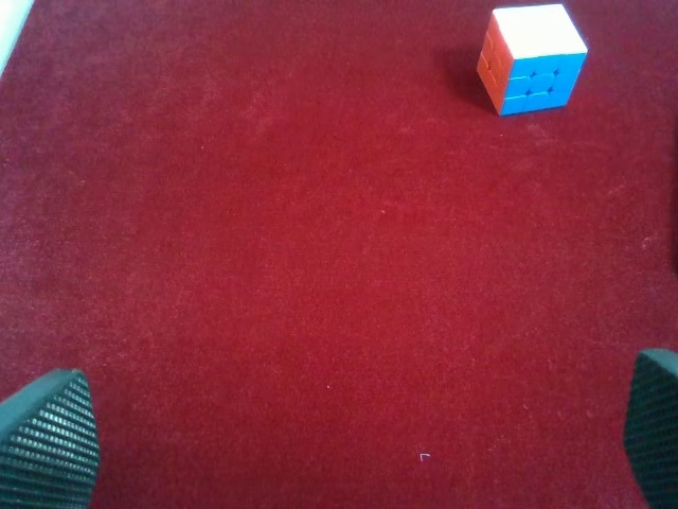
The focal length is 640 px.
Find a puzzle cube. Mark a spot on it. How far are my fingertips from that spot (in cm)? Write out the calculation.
Where the fingertips would meet: pixel (361, 406), depth ≈ 12.0 cm
Puzzle cube: pixel (533, 53), depth ≈ 45.8 cm
Forward = object depth - fingertip depth = 45.8 - 12.0 = 33.8 cm
Right of the fingertips ≈ 13.1 cm
Down from the fingertips ≈ -17.0 cm
Total distance = sqrt(forward^2 + right^2 + down^2) = sqrt(33.8^2 + 13.1^2 + (-17.0)^2) = 40.0 cm
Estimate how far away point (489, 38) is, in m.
0.492
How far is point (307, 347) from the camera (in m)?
0.393
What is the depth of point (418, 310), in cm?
41.0
